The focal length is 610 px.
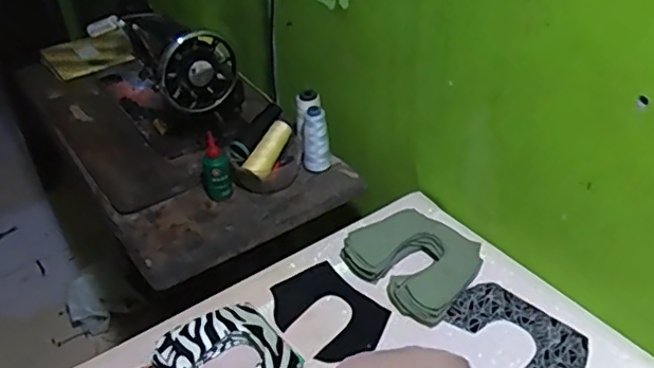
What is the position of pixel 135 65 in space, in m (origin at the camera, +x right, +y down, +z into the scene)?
(-0.408, -0.254, 1.283)

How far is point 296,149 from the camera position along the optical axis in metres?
1.024

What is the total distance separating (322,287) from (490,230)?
0.830 feet

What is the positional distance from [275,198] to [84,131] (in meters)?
0.495

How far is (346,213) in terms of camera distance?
984mm

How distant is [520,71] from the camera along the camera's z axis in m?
0.723

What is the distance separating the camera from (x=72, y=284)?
161.3 cm

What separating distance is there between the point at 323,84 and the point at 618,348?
0.619m

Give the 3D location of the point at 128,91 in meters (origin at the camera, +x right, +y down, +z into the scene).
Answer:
(-0.406, -0.189, 1.227)

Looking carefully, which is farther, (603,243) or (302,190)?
(302,190)

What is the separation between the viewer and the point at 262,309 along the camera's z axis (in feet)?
2.546

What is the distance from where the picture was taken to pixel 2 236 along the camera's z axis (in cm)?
203.3

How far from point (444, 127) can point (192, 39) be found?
40.7 cm

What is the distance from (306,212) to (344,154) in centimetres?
15.0

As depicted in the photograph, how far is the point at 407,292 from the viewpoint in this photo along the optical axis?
0.774 metres

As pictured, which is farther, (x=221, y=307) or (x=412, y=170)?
(x=412, y=170)

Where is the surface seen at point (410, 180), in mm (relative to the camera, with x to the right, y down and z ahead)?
(130, -5, 957)

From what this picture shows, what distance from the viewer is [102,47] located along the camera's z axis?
137.1 centimetres

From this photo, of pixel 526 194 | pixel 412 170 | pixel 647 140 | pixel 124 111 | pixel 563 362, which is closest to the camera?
pixel 647 140

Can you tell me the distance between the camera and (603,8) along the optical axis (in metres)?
0.602

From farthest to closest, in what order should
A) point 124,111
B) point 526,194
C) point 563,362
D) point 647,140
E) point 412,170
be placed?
point 124,111
point 412,170
point 526,194
point 563,362
point 647,140

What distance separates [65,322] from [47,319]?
0.067 m

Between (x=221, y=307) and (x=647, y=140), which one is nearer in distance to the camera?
(x=647, y=140)
